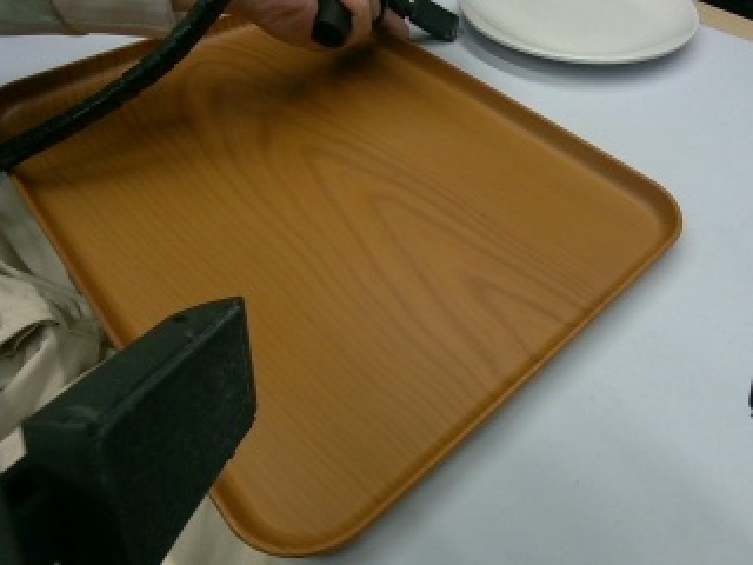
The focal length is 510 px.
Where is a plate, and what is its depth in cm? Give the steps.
Location: (594, 31)
Endpoints: (481, 31), (695, 31)
Size in pixels = 695 - 481 = 214 px
Physical size ≈ 17.3 cm
Distance = focal length * physical size / size in pixels = 510 * 17.3 / 214 = 41.2 cm
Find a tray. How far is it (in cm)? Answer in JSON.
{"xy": [337, 187], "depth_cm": 29.7}
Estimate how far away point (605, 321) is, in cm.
24.6
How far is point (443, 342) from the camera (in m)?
0.233
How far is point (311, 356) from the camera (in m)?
0.227
